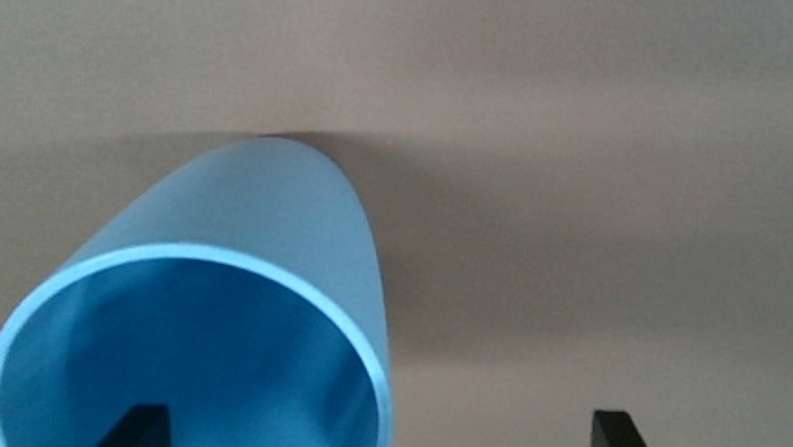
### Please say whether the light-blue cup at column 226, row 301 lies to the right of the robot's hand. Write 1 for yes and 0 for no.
0

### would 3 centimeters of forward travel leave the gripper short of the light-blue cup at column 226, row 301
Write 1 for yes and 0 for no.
1

